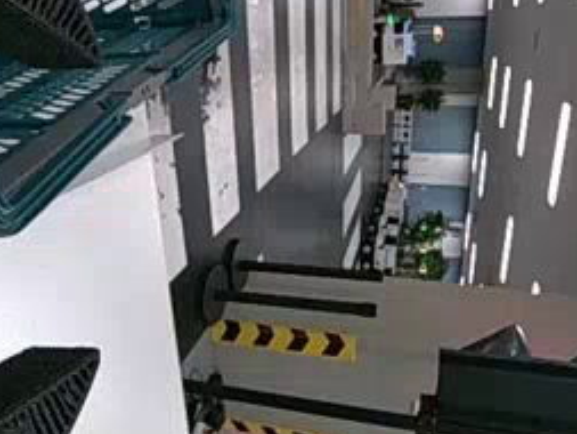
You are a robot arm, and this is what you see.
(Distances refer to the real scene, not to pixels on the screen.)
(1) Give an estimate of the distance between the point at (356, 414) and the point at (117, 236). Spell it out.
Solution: One hundred forty-one centimetres
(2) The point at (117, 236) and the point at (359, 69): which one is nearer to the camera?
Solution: The point at (117, 236)
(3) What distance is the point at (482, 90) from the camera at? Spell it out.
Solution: One thousand three hundred nineteen centimetres
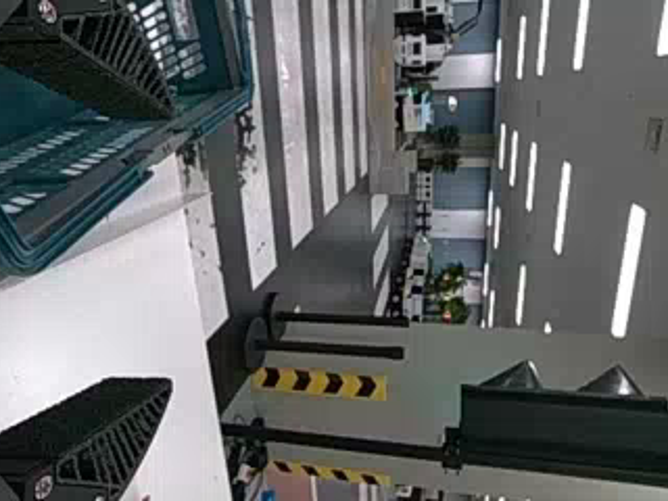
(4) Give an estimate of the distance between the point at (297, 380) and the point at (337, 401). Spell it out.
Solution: Twenty-six centimetres
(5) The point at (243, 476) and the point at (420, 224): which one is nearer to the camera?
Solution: The point at (243, 476)
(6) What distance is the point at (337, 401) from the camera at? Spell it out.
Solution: Two hundred sixty-two centimetres
